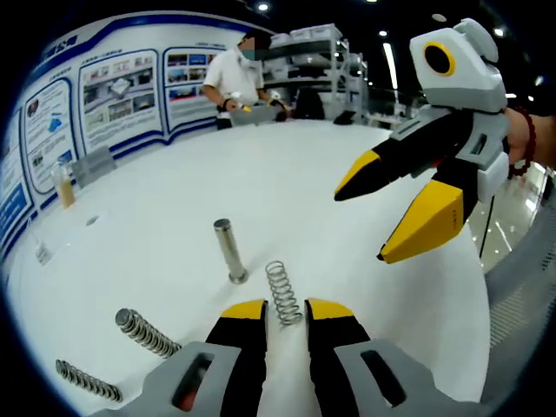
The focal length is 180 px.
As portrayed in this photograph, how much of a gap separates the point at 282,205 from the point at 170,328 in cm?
19.6

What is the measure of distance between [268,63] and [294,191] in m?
2.911

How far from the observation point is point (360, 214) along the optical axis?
0.733 ft

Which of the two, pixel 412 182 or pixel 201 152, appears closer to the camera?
pixel 412 182

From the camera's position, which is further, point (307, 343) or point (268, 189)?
point (268, 189)

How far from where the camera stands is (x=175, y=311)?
0.116m

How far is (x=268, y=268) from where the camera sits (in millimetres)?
157

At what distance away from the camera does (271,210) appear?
0.238 metres

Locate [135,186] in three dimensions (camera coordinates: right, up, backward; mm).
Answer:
(-372, 68, -356)

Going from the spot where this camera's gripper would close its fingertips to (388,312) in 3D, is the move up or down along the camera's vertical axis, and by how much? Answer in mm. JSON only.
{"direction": "down", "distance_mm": 18}

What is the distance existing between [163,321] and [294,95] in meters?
3.261

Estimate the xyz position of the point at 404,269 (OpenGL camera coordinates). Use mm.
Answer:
(116, -54, -142)

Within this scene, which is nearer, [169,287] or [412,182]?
[169,287]

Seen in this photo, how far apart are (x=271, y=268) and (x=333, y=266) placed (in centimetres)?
5.5

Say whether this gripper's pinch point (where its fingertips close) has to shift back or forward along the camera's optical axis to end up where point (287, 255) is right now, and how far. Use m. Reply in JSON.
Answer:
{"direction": "forward", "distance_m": 0.055}

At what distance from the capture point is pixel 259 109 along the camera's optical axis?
4.227ft

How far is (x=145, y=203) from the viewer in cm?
27.2

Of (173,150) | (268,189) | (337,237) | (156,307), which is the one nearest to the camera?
(156,307)

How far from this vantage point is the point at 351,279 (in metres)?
0.142

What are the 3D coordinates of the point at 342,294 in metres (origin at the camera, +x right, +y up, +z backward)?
(0.048, -0.064, -0.131)

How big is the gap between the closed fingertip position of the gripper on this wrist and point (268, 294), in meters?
0.025

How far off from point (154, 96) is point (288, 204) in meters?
2.183

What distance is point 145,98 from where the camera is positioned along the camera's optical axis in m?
1.267

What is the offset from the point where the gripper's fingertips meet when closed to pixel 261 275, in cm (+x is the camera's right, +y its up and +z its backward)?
(-2.1, 0.5, -3.6)

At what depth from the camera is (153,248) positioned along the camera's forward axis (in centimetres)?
17.6

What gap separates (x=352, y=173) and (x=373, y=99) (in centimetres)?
465.0

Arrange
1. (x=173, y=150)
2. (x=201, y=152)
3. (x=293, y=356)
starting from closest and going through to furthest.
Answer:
(x=293, y=356) → (x=201, y=152) → (x=173, y=150)
